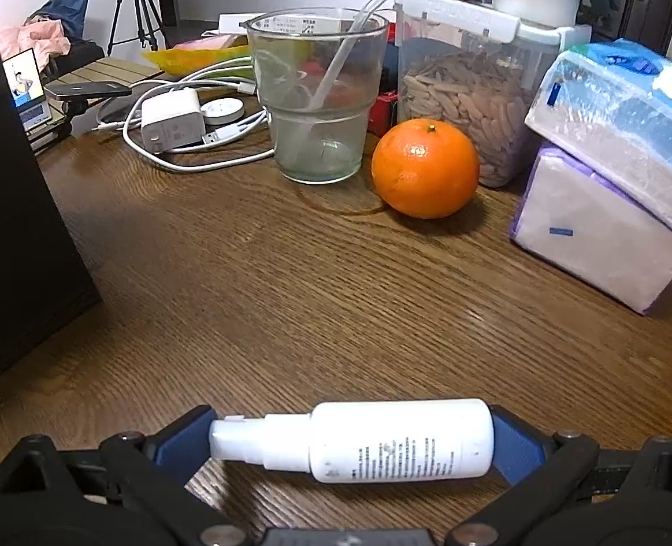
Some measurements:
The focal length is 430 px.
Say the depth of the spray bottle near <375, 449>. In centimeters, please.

Approximately 12.5 cm.

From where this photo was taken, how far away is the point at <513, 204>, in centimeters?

Approximately 27.6 cm.

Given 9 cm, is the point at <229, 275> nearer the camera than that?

No.

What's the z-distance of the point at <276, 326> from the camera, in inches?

Approximately 8.0 in.

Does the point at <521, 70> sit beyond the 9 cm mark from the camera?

Yes.

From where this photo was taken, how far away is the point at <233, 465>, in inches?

Approximately 6.1 in.

